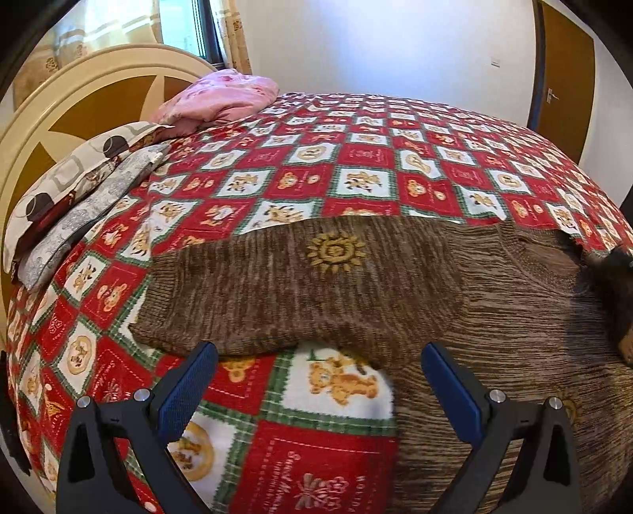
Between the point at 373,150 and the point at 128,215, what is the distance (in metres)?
0.474

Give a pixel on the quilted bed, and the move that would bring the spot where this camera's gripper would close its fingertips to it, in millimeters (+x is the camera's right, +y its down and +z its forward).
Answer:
(356, 166), offset (61, -206, 236)

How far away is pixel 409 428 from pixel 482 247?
208mm

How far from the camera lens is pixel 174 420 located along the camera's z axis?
62 millimetres

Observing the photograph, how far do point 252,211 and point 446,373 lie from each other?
290mm

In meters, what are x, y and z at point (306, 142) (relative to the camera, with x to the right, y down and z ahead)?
(-0.026, -0.270, 0.455)

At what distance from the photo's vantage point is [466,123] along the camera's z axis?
2.118 ft

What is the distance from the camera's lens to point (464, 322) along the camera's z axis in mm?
176

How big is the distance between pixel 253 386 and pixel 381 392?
91mm

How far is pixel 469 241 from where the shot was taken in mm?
237

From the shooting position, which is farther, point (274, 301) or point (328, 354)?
point (274, 301)

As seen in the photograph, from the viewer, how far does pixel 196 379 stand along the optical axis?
0.086m

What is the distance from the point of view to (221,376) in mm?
163

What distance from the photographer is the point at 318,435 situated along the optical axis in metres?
0.133

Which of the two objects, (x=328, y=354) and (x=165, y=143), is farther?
(x=165, y=143)

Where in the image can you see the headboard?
[59, 103]

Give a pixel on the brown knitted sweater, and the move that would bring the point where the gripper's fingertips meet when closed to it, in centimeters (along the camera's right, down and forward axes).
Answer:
(395, 285), offset (6.7, -2.3, 7.4)

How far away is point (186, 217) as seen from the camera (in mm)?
314

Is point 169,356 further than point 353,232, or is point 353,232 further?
point 353,232

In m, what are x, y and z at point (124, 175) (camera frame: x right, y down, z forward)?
(-0.460, -0.229, 0.402)
